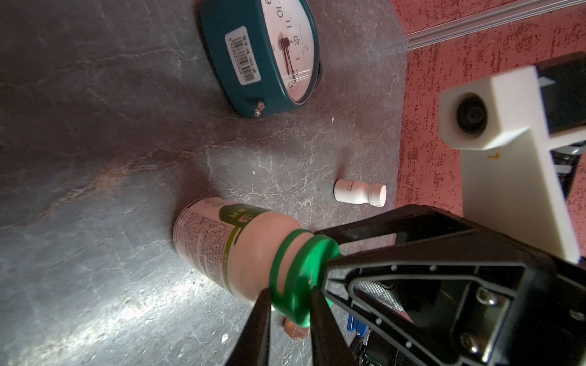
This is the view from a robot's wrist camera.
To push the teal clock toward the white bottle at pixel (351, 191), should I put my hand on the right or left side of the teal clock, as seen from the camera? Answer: left
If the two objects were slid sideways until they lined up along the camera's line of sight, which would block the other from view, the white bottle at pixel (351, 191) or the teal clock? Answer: the teal clock
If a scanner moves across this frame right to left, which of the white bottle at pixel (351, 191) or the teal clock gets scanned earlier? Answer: the white bottle
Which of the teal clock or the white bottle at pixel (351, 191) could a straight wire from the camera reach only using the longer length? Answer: the white bottle
